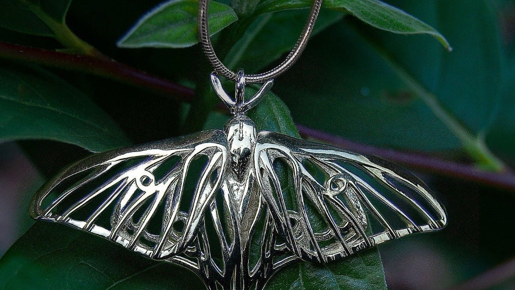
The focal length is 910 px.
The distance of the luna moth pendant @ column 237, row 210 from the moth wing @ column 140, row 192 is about 1 centimetre.
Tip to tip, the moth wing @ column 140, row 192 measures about 2 centimetres.
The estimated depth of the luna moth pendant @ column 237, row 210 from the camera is 11 centimetres.
